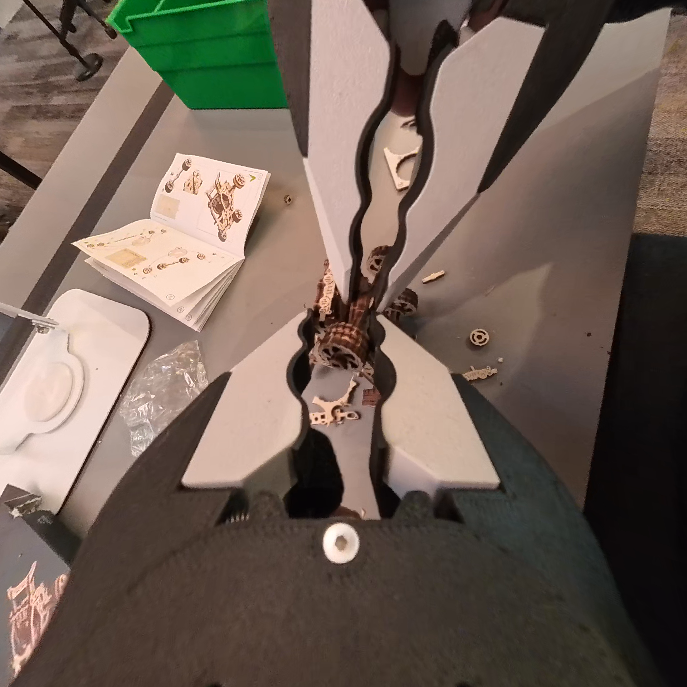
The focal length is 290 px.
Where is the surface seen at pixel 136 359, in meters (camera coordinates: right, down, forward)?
(-0.213, 0.017, 0.297)

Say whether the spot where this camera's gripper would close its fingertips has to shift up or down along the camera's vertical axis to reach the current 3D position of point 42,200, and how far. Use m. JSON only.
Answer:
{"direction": "up", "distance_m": 0.204}

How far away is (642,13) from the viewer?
173 millimetres

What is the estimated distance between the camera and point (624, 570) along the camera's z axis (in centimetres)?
16.0

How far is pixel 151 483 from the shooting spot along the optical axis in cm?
6.2

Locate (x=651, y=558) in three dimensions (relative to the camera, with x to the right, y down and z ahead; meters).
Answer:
(0.169, 0.118, 0.159)

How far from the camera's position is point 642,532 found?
162 mm

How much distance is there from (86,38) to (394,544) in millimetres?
3875

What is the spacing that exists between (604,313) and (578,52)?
0.177m

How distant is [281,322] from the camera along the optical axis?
267 millimetres

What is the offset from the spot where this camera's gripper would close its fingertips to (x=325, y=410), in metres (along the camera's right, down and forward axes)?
(-0.015, 0.070, 0.081)

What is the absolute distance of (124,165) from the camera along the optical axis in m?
0.411

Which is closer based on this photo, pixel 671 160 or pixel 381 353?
pixel 381 353

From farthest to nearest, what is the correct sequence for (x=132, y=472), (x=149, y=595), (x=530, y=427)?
(x=530, y=427), (x=132, y=472), (x=149, y=595)

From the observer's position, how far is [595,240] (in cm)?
21.4

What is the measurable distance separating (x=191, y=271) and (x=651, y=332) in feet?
1.199

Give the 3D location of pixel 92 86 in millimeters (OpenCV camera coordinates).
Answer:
(-1762, -1807, 2026)

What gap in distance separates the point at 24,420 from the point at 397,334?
0.419 meters

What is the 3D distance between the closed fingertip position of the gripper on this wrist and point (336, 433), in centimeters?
11.3

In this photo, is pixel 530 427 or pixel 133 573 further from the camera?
pixel 530 427

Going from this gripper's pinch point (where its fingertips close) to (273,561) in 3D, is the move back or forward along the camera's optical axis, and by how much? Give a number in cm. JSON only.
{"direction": "back", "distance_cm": 10.5}

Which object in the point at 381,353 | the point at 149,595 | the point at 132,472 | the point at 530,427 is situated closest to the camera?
the point at 149,595

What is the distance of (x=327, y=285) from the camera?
14.4cm

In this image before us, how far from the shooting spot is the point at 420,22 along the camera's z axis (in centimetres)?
9.8

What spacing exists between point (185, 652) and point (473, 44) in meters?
0.144

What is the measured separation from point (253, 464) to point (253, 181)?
0.988 ft

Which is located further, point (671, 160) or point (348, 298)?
point (671, 160)
